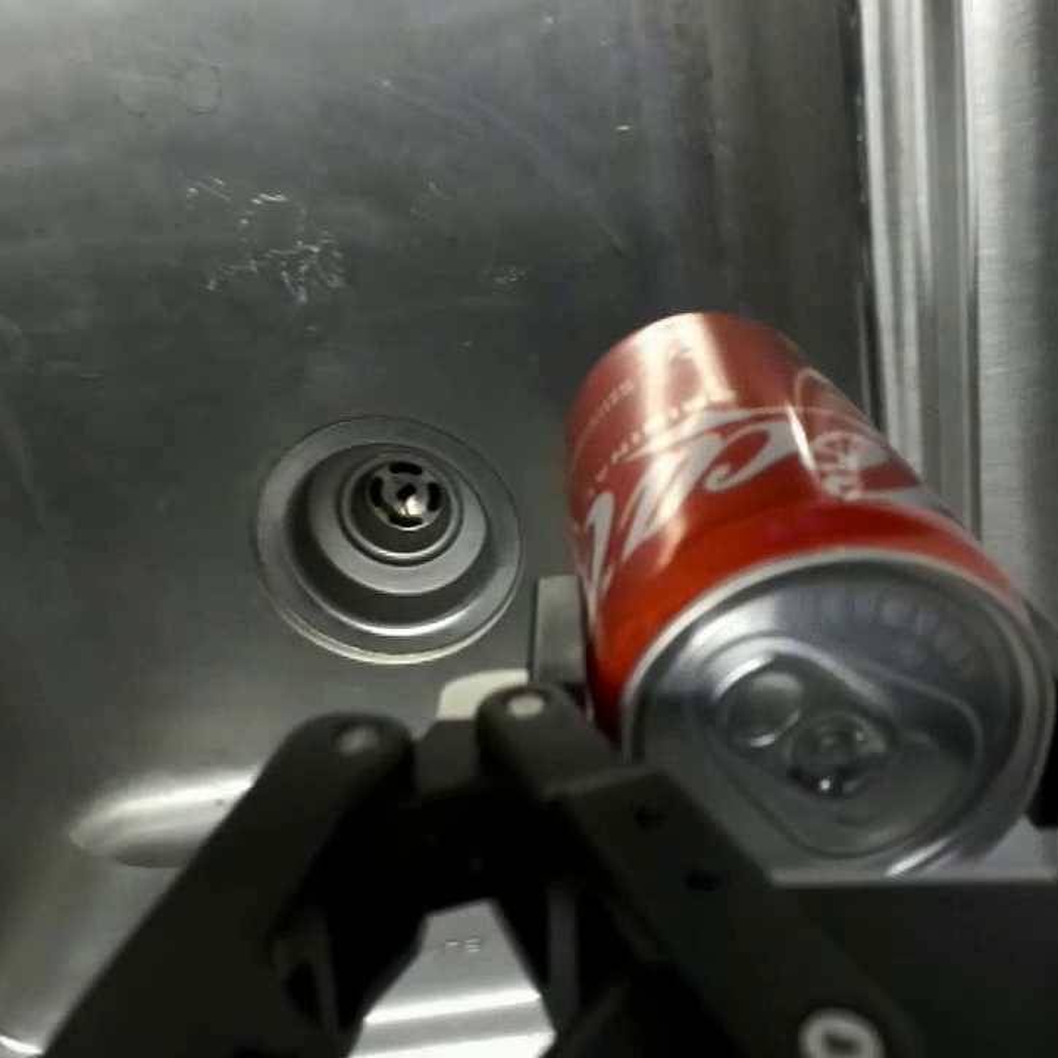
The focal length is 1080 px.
Suppose the can @ (x=820, y=678) slid a tiny bit right within the picture. Would its on-screen distance from the drain @ (x=390, y=545) grow?
yes
If the drain @ (x=390, y=545) and the can @ (x=820, y=678) swapped places, which one would move leftward in the picture, the can @ (x=820, y=678) or the drain @ (x=390, y=545)?
the can
